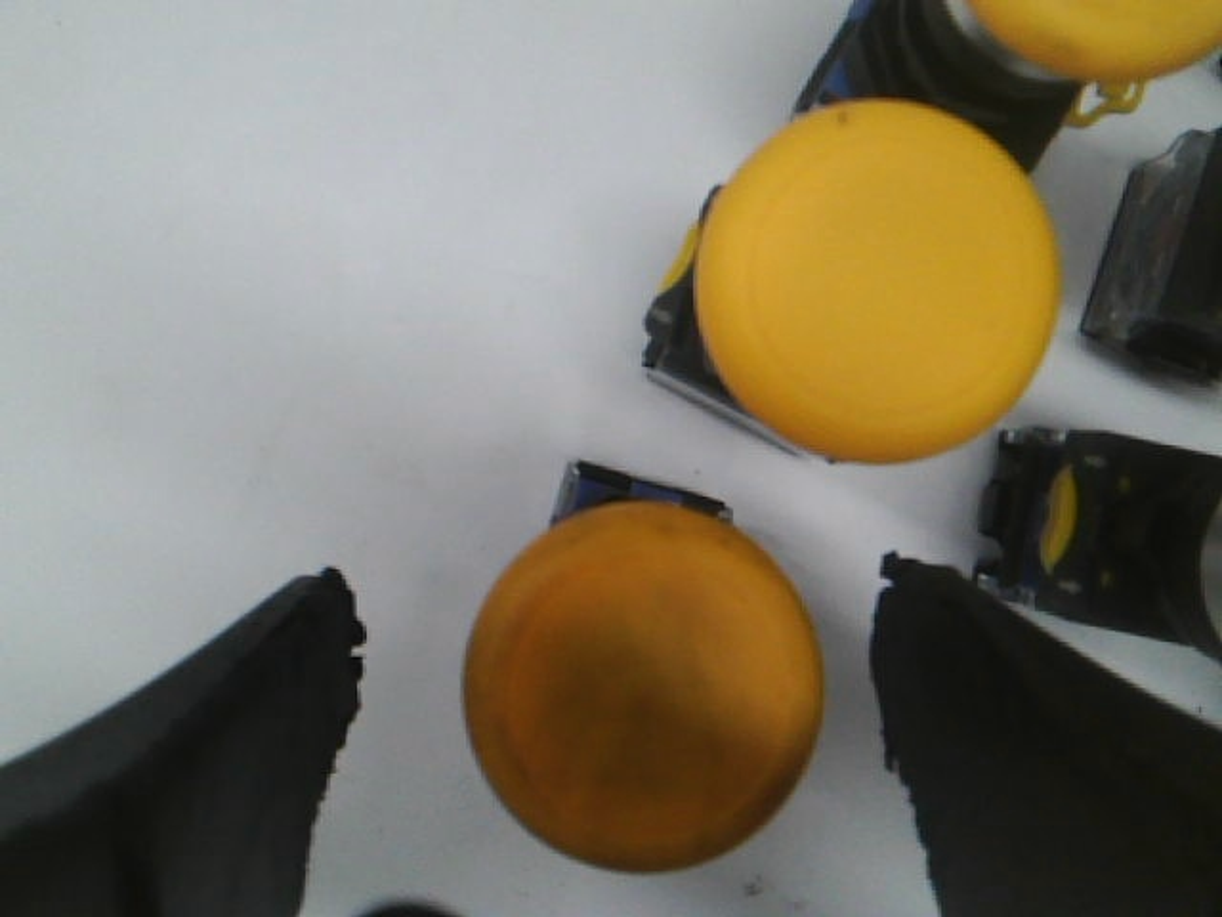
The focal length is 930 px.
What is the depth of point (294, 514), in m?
0.172
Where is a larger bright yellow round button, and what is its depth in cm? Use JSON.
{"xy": [877, 281], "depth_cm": 9.9}
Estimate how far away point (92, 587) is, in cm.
17.0
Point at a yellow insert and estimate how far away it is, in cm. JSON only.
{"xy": [1060, 518], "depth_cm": 13.9}
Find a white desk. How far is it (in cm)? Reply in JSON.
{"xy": [289, 287], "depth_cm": 17.3}
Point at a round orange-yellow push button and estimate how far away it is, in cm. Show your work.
Location: (644, 713)
Edges: (515, 559), (772, 816)
Size in the image = √((772 - 515)² + (816 - 559)²) = 363 px
Physical size ≈ 3.8 cm
Distance = focal length · physical size / size in the image = 930 · 3.8 / 363 = 9.7 cm
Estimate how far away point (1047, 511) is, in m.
0.143
